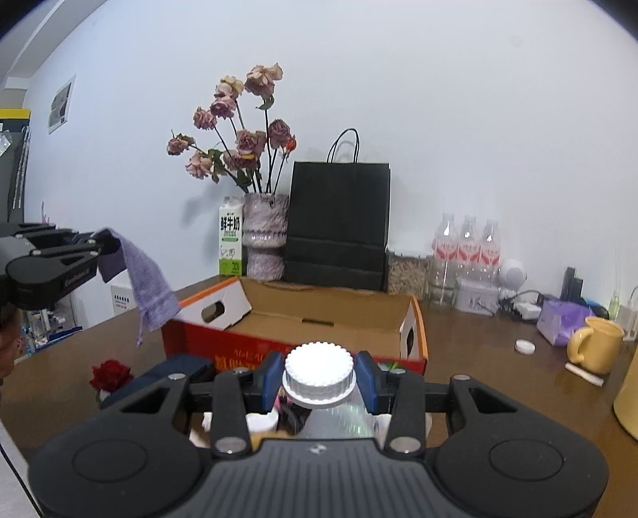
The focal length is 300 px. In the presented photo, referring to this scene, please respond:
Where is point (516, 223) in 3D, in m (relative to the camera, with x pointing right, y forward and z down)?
(0.549, 0.685, -0.180)

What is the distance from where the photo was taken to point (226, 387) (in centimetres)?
8.4

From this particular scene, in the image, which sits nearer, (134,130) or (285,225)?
(285,225)

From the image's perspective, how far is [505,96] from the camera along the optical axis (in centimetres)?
59.6

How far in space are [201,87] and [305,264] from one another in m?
0.797

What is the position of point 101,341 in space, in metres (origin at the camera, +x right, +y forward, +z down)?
(-0.374, 0.400, 0.093)

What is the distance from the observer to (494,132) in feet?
2.103

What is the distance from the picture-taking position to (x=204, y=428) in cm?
25.8

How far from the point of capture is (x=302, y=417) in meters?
0.274

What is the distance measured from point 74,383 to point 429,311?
69.3cm

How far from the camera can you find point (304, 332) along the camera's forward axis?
1.655 ft

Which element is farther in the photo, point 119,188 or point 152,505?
point 119,188

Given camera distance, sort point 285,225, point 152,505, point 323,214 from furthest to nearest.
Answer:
1. point 285,225
2. point 323,214
3. point 152,505

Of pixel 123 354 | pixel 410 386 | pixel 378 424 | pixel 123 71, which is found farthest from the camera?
pixel 123 71

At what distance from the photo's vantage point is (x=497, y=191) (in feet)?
2.239

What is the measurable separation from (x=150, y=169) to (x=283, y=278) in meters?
0.759

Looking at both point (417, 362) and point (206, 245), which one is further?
point (206, 245)

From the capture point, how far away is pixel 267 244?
2.590 ft

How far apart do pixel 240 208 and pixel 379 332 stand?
55.2 centimetres

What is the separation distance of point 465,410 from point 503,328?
60.9cm

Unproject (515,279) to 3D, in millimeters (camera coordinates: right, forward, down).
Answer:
(515, 662, -21)

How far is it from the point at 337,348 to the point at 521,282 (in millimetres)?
737

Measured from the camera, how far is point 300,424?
0.265 metres
